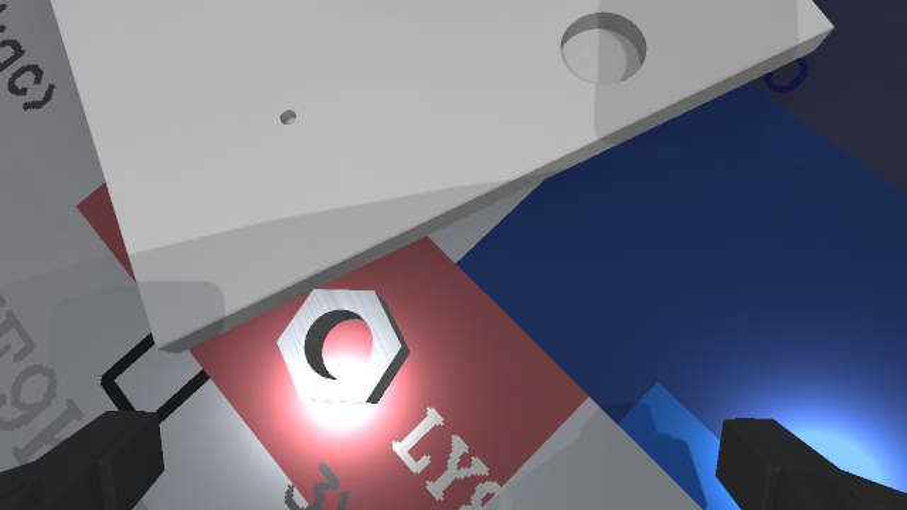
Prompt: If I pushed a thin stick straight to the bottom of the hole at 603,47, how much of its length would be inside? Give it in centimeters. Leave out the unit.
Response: 0.7

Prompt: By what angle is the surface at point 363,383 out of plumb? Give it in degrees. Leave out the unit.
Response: 90

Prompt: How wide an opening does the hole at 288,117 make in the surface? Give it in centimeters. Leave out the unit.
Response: 0.5

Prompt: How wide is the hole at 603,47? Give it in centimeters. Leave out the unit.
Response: 2.3

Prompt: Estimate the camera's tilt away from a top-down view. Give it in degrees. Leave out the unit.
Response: 17

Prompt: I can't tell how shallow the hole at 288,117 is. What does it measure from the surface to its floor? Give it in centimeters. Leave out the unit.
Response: 0.4

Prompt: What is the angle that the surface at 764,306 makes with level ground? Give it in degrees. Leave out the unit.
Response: 0

